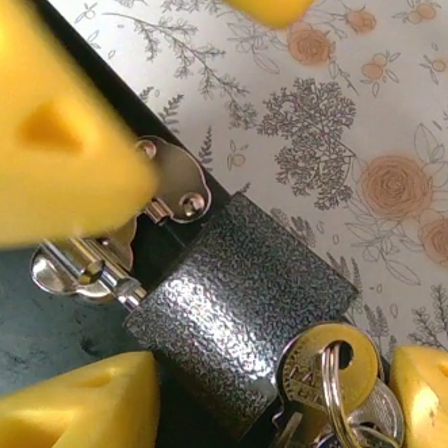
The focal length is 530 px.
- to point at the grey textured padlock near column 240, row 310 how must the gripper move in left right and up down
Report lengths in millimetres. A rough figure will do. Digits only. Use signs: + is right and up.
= -6, +12
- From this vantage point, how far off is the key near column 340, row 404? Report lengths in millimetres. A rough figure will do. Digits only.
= 82
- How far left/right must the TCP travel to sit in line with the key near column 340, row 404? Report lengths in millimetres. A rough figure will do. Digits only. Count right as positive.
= +10
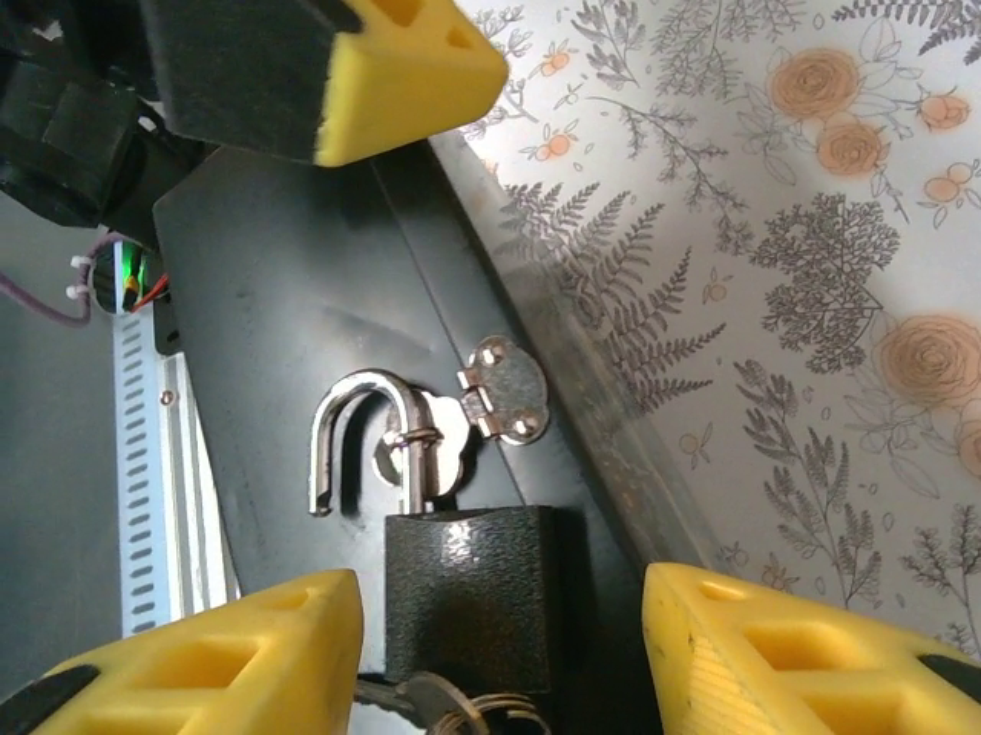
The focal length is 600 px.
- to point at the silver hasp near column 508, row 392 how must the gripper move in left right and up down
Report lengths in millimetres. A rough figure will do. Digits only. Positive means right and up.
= +2, +20
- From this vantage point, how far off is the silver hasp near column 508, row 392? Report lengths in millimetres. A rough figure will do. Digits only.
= 113
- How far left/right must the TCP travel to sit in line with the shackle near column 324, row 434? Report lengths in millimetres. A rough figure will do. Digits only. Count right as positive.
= -37
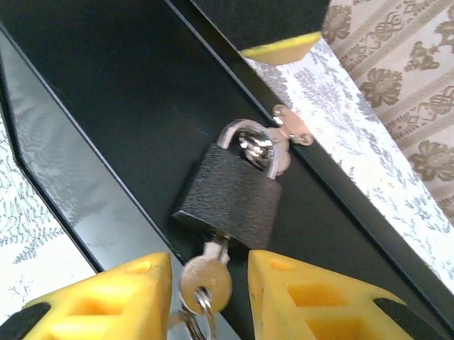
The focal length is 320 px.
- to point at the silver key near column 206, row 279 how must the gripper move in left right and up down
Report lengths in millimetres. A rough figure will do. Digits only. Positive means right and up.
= -1, -3
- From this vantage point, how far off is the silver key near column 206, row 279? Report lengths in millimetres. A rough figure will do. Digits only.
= 93
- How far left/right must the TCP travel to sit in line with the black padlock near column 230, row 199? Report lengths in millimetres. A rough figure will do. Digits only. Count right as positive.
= +7
